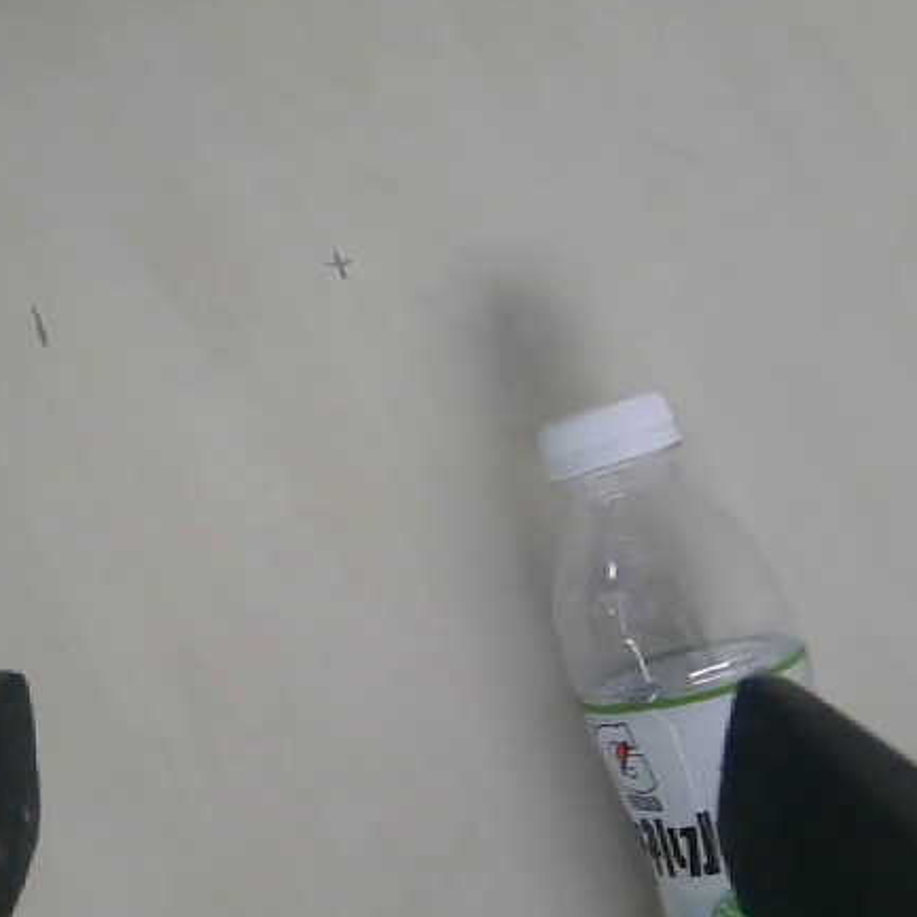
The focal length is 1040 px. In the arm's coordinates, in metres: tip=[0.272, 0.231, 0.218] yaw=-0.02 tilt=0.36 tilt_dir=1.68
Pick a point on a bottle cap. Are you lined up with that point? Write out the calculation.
Bottle cap: at (600, 437)
Spot straight below the gripper: (402, 554)
Gap right in the picture ~ 0.058 m
Gap up in the picture ~ 0.041 m
Picture right, in the arm's axes = (cos(yaw), sin(yaw)) = (cos(-0.02), sin(-0.02)) = (1.000, -0.020)
Picture up, in the arm's axes = (-sin(yaw), cos(yaw)) = (0.020, 1.000)
Move = gap right * picture right + gap up * picture up = 0.058 * (1.000, -0.020) + 0.041 * (0.020, 1.000) = (0.059, 0.040) m
New position = tip + move = (0.272, 0.231) + (0.059, 0.040) = (0.331, 0.271) m
Distance to move = sqrt(0.059**2 + 0.040**2) = 0.071 m
Lined up (within 0.02 m)? 0.071 >= 0.02, so no
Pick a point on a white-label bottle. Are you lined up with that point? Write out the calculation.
White-label bottle: at (670, 606)
Spot straight below the gripper: (402, 554)
Gap right in the picture ~ 0.078 m
Gap up in the picture ~ -0.007 m
Picture right, in the arm's axes = (cos(yaw), sin(yaw)) = (cos(-0.02), sin(-0.02)) = (1.000, -0.020)
Picture up, in the arm's axes = (-sin(yaw), cos(yaw)) = (0.020, 1.000)
Move = gap right * picture right + gap up * picture up = 0.078 * (1.000, -0.020) + (-0.007) * (0.020, 1.000) = (0.078, -0.009) m
New position = tip + move = (0.272, 0.231) + (0.078, -0.009) = (0.350, 0.222) m
Distance to move = sqrt(0.078**2 + (-0.009)**2) = 0.079 m
Lined up (within 0.02 m)? 0.079 >= 0.02, so no
